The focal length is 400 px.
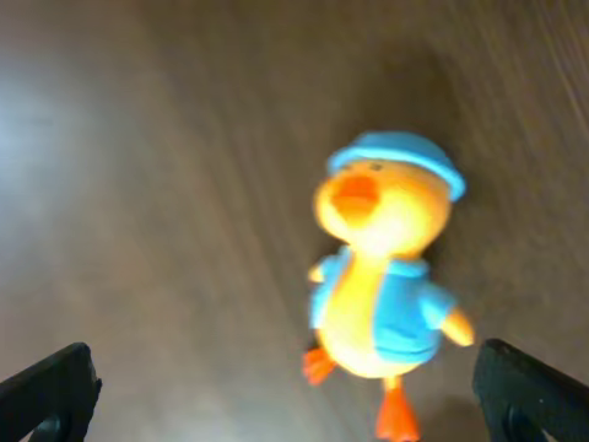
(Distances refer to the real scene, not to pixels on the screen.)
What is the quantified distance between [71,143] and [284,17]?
126mm

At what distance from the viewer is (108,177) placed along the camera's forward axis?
205 millimetres

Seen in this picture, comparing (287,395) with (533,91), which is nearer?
(533,91)

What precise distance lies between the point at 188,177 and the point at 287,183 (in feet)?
0.167

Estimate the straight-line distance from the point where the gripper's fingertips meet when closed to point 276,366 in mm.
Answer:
121

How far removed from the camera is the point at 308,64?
194 millimetres

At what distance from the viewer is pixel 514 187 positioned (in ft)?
0.629

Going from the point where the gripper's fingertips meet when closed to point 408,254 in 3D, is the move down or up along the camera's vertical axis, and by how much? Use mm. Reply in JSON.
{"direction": "up", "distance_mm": 21}

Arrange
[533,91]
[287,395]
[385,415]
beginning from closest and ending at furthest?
1. [385,415]
2. [533,91]
3. [287,395]

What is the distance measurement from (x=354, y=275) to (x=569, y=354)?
0.130 meters

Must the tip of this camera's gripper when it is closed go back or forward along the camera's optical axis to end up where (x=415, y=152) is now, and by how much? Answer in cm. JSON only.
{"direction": "forward", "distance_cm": 5.5}

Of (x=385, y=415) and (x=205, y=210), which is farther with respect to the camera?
(x=205, y=210)

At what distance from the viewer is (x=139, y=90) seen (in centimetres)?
20.0

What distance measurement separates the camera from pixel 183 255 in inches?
8.12

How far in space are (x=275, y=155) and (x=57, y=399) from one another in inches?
5.64

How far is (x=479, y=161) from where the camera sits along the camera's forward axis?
0.192m

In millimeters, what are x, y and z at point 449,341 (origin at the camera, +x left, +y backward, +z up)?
(-78, -201, -61)

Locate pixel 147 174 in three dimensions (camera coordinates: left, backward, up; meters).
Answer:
(0.075, -0.204, 0.024)

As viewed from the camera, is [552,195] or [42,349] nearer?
[552,195]

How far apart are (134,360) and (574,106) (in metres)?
0.255

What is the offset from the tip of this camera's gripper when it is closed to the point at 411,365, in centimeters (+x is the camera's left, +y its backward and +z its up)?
(-4.8, -6.0, -2.2)

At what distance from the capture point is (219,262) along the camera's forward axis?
0.205m

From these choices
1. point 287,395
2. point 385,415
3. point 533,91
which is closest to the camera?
point 385,415

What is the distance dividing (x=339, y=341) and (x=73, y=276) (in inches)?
5.86

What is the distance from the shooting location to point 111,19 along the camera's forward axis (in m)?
0.198

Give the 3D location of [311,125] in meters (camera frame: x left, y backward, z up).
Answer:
(-0.008, -0.196, 0.047)

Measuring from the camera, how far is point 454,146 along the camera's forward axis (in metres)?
0.192
